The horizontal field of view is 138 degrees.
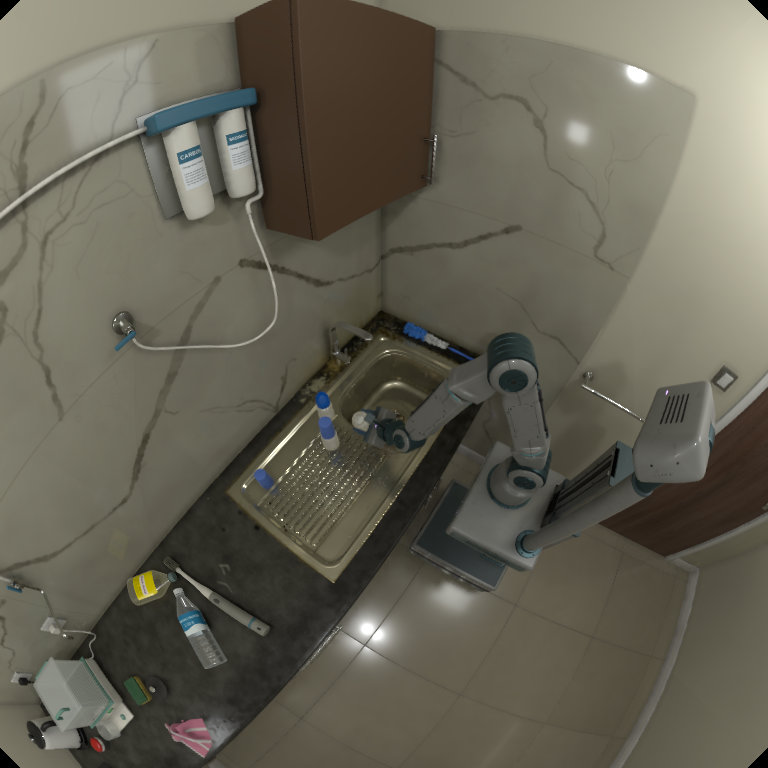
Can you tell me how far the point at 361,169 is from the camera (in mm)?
634

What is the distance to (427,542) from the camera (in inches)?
55.55

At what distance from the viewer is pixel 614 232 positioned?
2.184 feet

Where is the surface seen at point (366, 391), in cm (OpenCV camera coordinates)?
(-7.5, 3.2, 136.4)

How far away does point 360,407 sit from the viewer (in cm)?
137.3

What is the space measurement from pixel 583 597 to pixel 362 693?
136.9cm

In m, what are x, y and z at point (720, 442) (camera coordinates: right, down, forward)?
(1.376, 0.239, 0.761)

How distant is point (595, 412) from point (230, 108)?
5.031 ft

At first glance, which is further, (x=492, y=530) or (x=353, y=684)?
(x=353, y=684)

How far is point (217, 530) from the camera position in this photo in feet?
2.841

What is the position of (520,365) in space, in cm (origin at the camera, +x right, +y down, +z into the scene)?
(23.9, -3.2, 52.2)

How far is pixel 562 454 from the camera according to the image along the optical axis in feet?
4.679

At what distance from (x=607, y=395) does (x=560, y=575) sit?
1.175 metres

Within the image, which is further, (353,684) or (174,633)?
(353,684)

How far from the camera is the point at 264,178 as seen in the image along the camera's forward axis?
23.31 inches

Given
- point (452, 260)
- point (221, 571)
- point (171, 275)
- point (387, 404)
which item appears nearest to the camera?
point (171, 275)

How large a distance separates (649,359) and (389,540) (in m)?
1.061

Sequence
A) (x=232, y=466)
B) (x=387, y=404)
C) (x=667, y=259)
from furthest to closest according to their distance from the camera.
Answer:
(x=387, y=404) > (x=232, y=466) > (x=667, y=259)

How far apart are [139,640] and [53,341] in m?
0.974

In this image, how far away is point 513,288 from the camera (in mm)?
1014

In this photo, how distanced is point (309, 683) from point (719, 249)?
2432 mm

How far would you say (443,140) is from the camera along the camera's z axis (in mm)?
768

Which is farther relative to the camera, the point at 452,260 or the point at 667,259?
the point at 452,260
